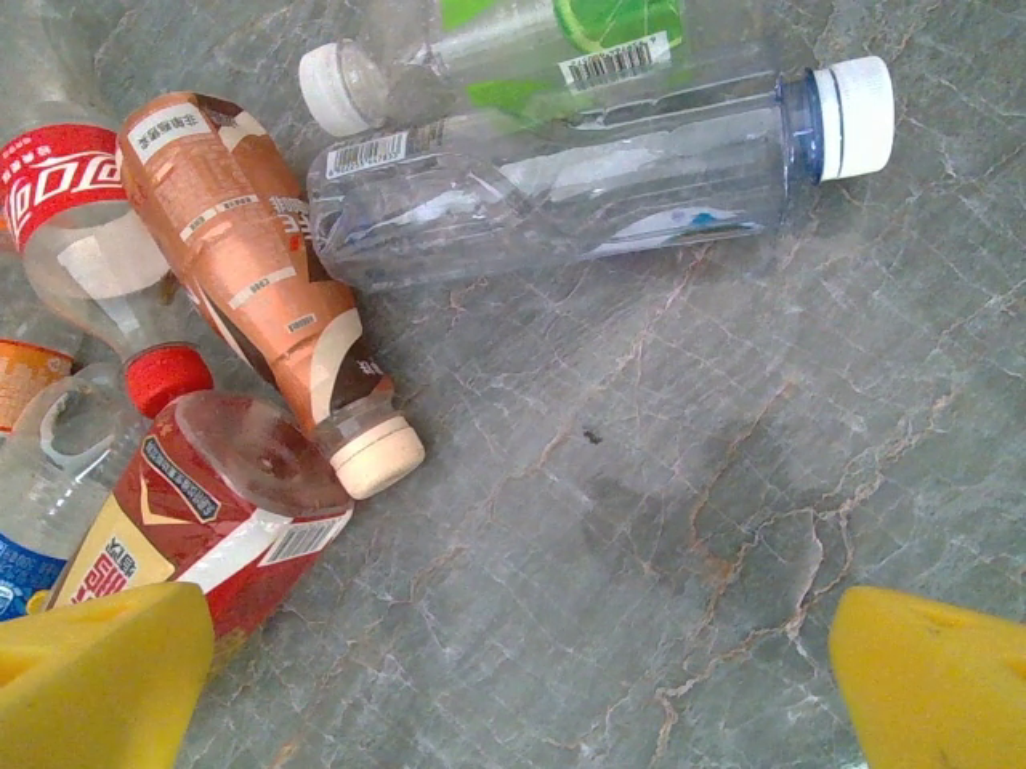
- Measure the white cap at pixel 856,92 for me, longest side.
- 0.031 m
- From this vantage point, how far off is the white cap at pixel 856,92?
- 0.169 m
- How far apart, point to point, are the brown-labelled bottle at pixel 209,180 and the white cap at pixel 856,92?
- 0.210 m
